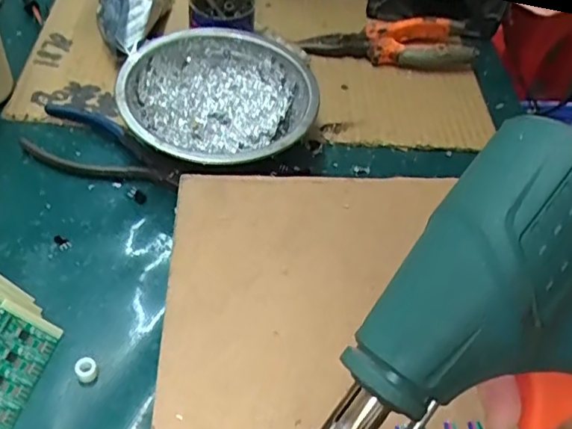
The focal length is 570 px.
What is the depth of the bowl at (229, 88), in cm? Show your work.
Endpoints: (114, 97), (319, 97)
Actual span ≈ 13.5 cm
Apparent span = 319 − 114 = 205 px
Distance from the camera = focal length × actual span ÷ apparent span = 570 × 13.5 ÷ 205 = 37.5 cm
